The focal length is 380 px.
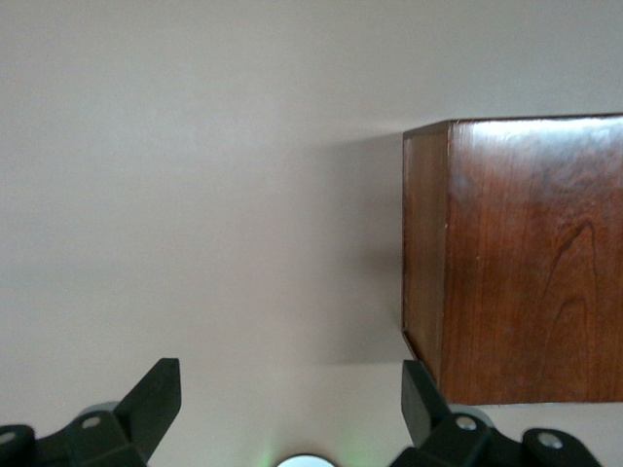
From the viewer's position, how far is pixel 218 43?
0.581 m

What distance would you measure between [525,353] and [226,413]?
0.534 m

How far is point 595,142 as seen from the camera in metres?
0.402

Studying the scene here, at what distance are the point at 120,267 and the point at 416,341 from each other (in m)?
0.515

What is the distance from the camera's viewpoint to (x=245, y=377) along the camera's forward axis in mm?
700

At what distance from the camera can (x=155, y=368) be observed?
146 mm

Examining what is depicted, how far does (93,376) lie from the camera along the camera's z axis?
0.699 meters

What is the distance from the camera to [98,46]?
1.911 ft

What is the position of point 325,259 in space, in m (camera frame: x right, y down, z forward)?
(0.019, 0.037, 0.652)

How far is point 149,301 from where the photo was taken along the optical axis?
669 mm

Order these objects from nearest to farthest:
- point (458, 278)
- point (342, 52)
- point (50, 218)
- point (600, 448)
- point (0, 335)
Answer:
point (458, 278)
point (342, 52)
point (50, 218)
point (0, 335)
point (600, 448)

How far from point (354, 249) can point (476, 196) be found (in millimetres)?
266

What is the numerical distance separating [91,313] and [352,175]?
526 mm

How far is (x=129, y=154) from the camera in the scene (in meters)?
0.616

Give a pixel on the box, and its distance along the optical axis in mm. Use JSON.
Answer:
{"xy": [525, 253], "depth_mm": 428}

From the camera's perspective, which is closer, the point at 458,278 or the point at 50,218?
the point at 458,278

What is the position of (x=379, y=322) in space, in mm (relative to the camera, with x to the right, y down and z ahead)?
(116, 152, 676)

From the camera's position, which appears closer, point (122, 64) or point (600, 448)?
point (122, 64)
